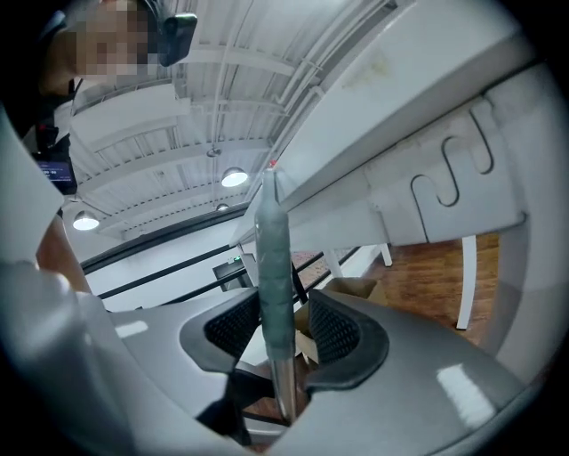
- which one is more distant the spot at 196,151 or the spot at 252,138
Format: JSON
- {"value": "spot at 252,138"}
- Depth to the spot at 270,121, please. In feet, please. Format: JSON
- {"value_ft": 8}
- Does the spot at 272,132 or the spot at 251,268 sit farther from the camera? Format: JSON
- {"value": "spot at 272,132"}
